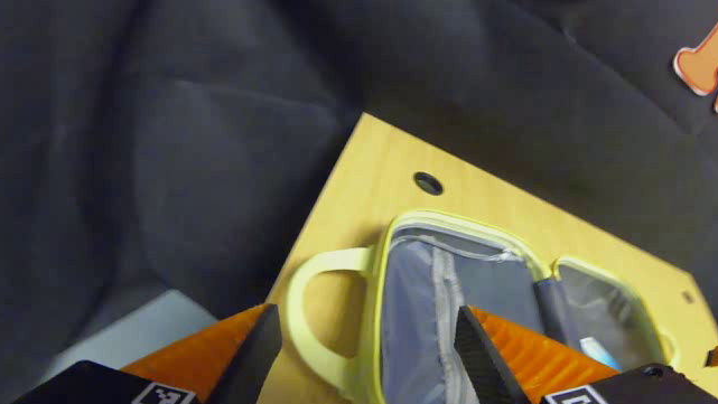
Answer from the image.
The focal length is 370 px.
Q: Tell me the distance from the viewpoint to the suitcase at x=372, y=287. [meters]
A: 0.292m.
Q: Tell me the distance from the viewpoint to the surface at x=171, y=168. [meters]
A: 0.600m.
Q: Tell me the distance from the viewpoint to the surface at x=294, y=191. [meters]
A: 0.719m.
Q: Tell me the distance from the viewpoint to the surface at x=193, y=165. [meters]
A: 0.610m.
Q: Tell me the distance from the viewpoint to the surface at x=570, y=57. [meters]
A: 0.436m.
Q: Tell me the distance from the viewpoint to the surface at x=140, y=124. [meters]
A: 0.522m.
